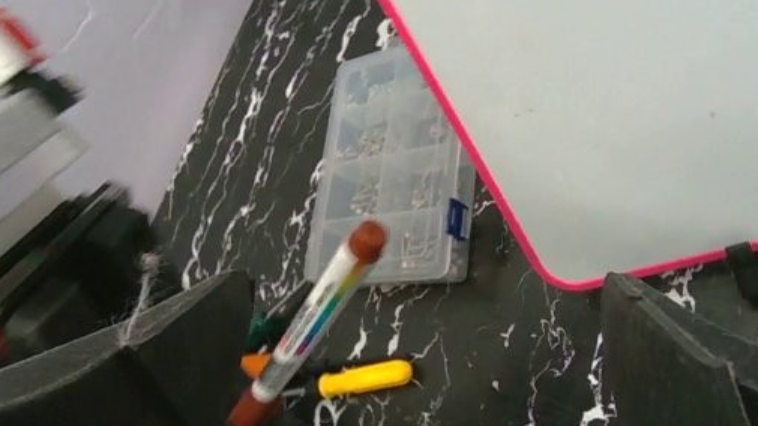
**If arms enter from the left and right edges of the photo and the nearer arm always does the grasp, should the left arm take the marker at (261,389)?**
yes

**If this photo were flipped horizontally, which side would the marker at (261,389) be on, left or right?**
right

